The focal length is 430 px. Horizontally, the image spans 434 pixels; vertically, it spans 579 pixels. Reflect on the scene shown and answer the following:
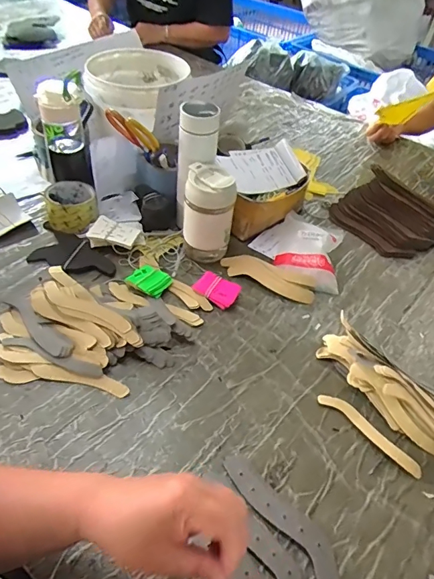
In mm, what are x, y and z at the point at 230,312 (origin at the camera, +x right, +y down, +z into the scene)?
(21, 37, 690)

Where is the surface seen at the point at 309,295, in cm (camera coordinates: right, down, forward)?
(15.6, 1.0, 72.4)

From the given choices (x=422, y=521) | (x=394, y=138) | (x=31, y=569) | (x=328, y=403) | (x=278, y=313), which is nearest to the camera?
(x=31, y=569)

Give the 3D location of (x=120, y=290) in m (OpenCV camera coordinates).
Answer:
(-0.157, 0.002, 0.698)

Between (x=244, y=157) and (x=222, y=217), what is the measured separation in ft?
0.65

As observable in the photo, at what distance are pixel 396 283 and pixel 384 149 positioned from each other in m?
0.48

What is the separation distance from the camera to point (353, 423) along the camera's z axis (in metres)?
0.56

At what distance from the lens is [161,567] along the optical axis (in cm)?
31.7

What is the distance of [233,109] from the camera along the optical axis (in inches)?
44.32

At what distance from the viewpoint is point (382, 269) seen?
789 millimetres

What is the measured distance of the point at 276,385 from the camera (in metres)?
0.60

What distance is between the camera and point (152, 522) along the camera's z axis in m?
0.32

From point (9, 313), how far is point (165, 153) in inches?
14.80

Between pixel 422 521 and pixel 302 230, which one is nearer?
pixel 422 521

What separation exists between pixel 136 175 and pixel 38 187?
25.4 centimetres

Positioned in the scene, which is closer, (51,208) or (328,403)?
(328,403)

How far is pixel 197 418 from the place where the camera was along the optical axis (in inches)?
21.78

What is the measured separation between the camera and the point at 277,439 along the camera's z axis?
543mm

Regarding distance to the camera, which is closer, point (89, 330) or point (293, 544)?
point (293, 544)

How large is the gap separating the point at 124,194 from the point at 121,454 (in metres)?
0.54

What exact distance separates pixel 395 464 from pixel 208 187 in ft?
1.51

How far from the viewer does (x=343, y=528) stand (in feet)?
1.56

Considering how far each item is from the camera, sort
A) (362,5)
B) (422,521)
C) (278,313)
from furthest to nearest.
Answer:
(362,5) > (278,313) > (422,521)
